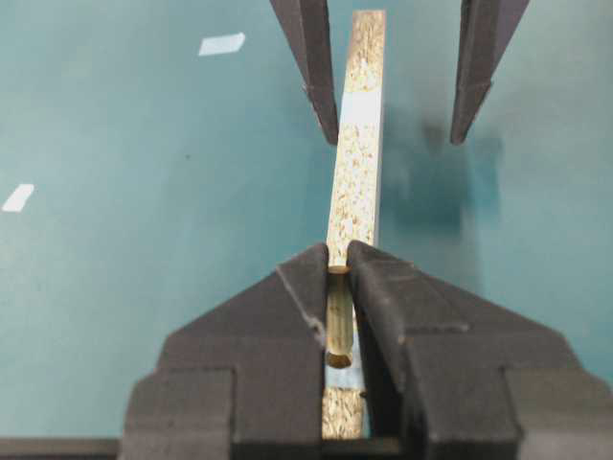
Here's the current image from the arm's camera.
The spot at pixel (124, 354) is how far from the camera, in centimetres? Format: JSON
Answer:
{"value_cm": 24}
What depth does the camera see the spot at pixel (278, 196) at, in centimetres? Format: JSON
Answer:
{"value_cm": 28}
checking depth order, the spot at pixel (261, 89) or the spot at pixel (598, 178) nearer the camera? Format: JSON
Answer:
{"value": "spot at pixel (598, 178)"}
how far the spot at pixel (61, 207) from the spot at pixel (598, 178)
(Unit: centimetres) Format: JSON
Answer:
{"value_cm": 24}
